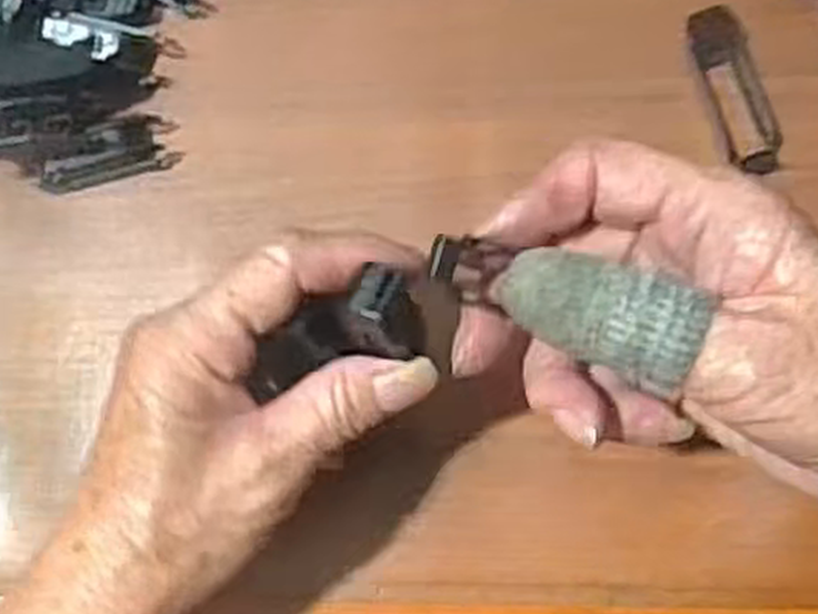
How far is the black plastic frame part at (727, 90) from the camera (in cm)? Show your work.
Edges: (704, 8), (763, 175)
Physical size ≈ 6.0 cm
Apparent size = √((763 - 704)² + (175 - 8)²) = 177 px
Focal length ≈ 1060 px
Depth = focal length · physical size / apparent size = 1060 · 6.0 / 177 = 35.9 cm
